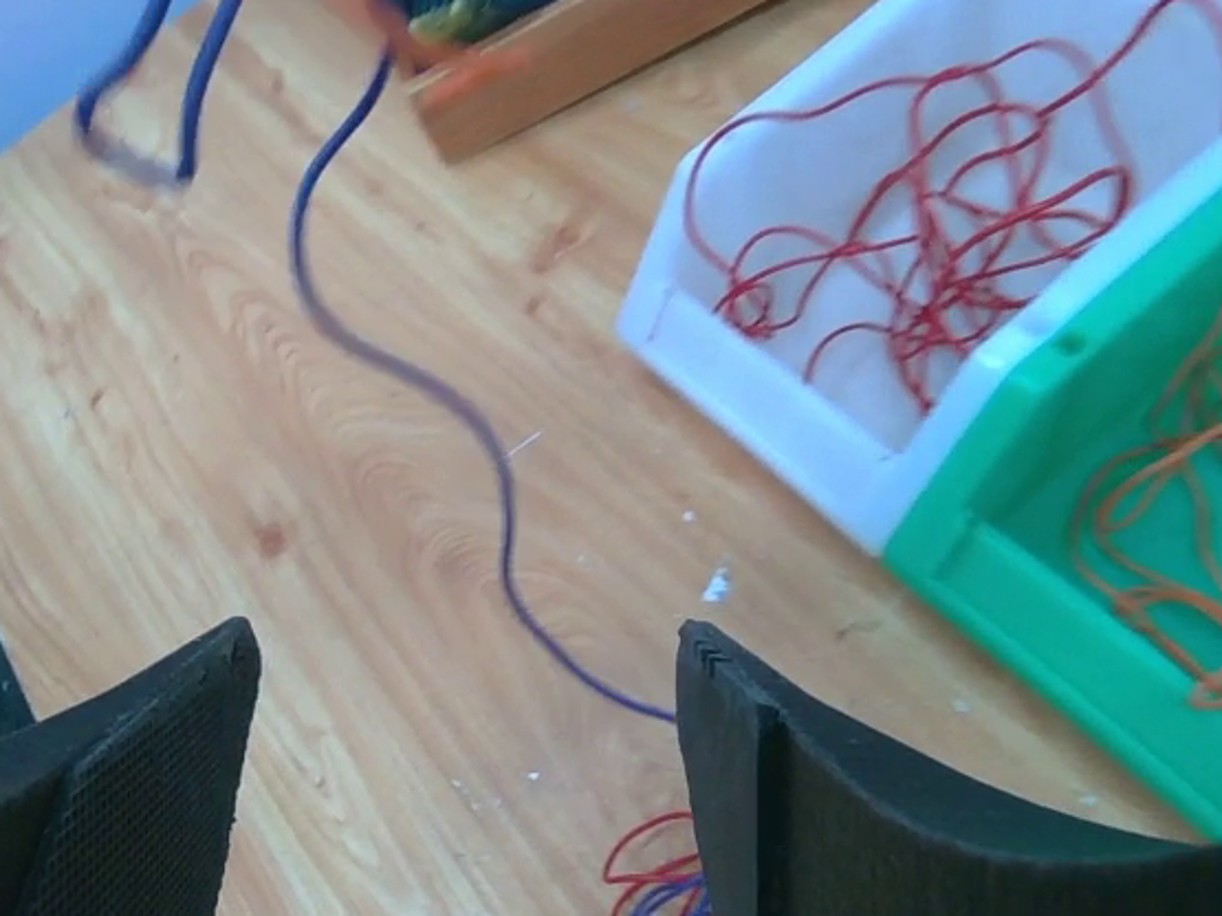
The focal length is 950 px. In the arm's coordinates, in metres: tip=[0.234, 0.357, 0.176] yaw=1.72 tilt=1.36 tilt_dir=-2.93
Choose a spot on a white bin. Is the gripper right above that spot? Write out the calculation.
White bin: at (842, 437)
Spot straight below the gripper: (629, 830)
Offset right in the picture ≈ 0.076 m
Offset up in the picture ≈ 0.100 m
Picture right, in the arm's axes = (cos(yaw), sin(yaw)) = (cos(1.72), sin(1.72)) = (-0.149, 0.989)
Picture up, in the arm's axes = (-sin(yaw), cos(yaw)) = (-0.989, -0.149)
Move = offset right × picture right + offset up × picture up = 0.076 × (-0.149, 0.989) + 0.100 × (-0.989, -0.149) = (-0.110, 0.060) m
New position = tip + move = (0.234, 0.357) + (-0.110, 0.060) = (0.124, 0.417) m
Length of the move = √((-0.110)² + 0.060²) = 0.125 m
Lined up (within 0.02 m)? 0.125 ≥ 0.02, so no
